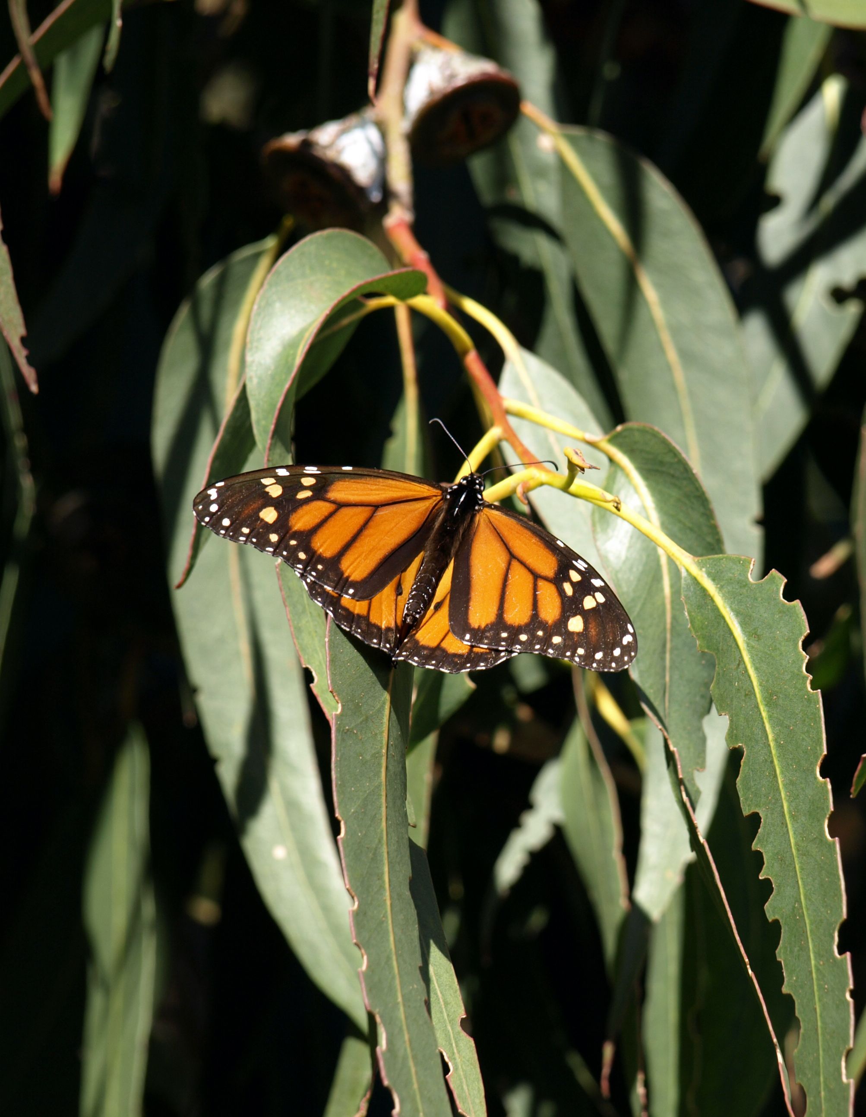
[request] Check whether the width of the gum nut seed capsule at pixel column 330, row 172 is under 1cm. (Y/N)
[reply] N
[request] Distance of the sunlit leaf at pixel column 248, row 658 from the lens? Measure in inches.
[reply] The camera is separated from the sunlit leaf at pixel column 248, row 658 by 12.8in.
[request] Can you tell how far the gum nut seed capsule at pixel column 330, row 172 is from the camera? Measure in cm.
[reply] The gum nut seed capsule at pixel column 330, row 172 sits 31.7cm from the camera.
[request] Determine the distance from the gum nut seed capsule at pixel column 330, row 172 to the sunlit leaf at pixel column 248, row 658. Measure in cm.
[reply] Between the gum nut seed capsule at pixel column 330, row 172 and the sunlit leaf at pixel column 248, row 658, the distance is 9.7cm.
